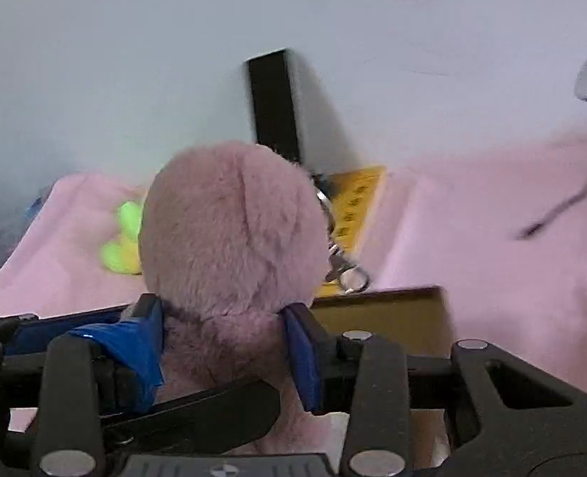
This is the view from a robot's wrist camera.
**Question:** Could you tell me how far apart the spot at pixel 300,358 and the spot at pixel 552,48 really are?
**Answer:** 0.546 m

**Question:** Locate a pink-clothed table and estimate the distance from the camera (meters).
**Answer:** 511,216, 0.531 m

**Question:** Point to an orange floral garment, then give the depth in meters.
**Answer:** orange floral garment not visible

